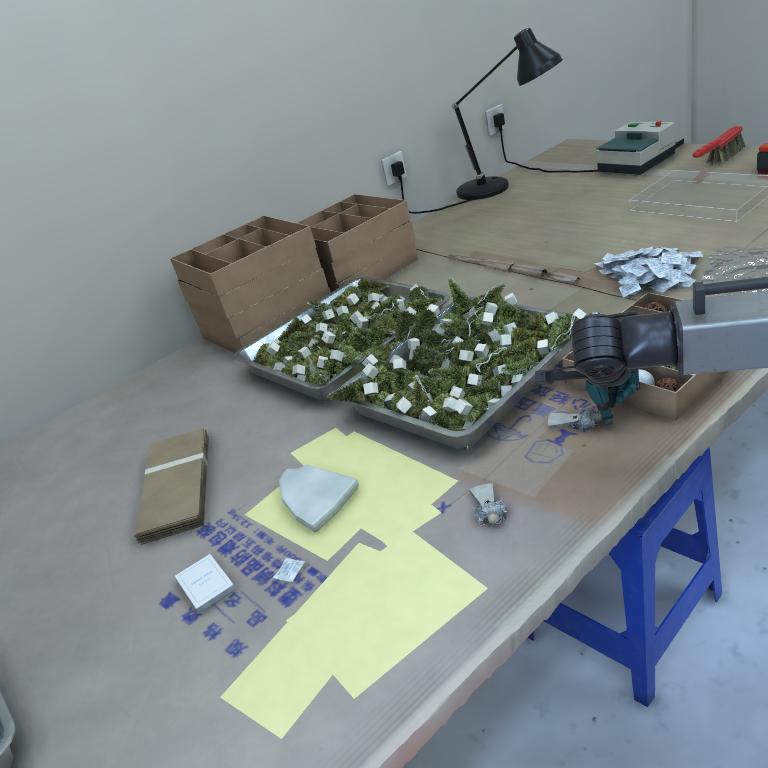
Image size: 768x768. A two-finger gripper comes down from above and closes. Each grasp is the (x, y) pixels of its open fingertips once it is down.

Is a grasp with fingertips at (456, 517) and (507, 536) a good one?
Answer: No

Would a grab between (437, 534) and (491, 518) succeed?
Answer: No

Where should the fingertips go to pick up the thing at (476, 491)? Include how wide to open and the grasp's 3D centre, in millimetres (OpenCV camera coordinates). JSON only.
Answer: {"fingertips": [[460, 514], [515, 502]], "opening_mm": 85, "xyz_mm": [157, 187, 1064]}

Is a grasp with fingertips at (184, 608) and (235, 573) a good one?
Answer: Yes

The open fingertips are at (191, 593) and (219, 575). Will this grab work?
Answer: No

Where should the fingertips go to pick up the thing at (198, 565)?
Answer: [[180, 600], [230, 569]]

